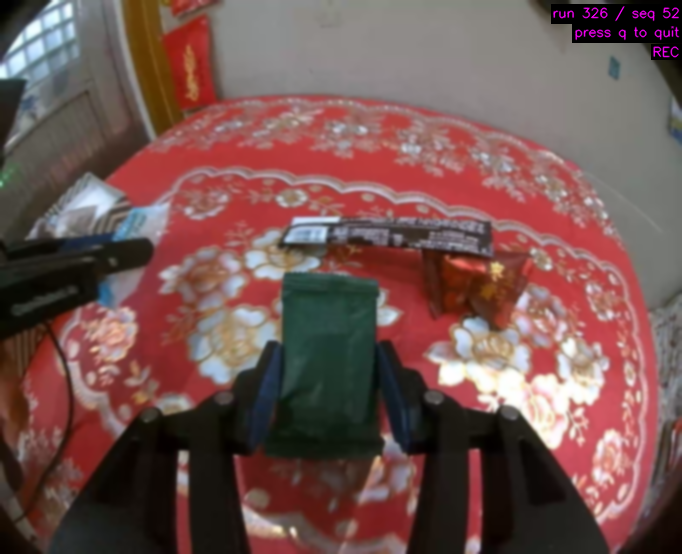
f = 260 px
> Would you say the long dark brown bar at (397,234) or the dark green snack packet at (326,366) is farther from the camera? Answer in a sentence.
Depth comparison of the long dark brown bar at (397,234) and the dark green snack packet at (326,366): the farther is the long dark brown bar.
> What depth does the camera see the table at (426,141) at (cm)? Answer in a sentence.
Looking through the camera, the table at (426,141) is about 30.1 centimeters away.
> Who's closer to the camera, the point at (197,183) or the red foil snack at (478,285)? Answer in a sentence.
Between the point at (197,183) and the red foil snack at (478,285), the one more in the foreground is the red foil snack at (478,285).
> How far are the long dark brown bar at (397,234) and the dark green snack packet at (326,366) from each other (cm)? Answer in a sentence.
Measured point to point, the long dark brown bar at (397,234) and the dark green snack packet at (326,366) are 8.7 centimeters apart.
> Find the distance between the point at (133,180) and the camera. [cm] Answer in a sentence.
From the lens, the point at (133,180) is about 29.4 centimeters away.
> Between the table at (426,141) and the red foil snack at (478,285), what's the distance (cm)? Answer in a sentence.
In the real scene, the table at (426,141) and the red foil snack at (478,285) are separated by 25.7 centimeters, point to point.
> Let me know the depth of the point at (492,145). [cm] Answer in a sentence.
Measured from the camera, the point at (492,145) is 30.6 centimeters away.
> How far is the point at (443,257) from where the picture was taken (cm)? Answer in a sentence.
The point at (443,257) appears at a camera distance of 14.4 centimeters.
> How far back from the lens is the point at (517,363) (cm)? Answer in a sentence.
From the viewpoint of this photo, the point at (517,363) is 13.1 centimeters away.
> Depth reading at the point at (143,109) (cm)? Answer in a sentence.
Relative to the camera, the point at (143,109) sits at a depth of 45.8 centimeters.
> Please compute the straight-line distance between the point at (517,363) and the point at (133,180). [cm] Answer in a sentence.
From the point at (517,363) to the point at (133,180) it is 48.9 centimeters.
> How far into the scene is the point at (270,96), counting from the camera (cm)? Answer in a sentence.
From the lens, the point at (270,96) is about 45.5 centimeters away.
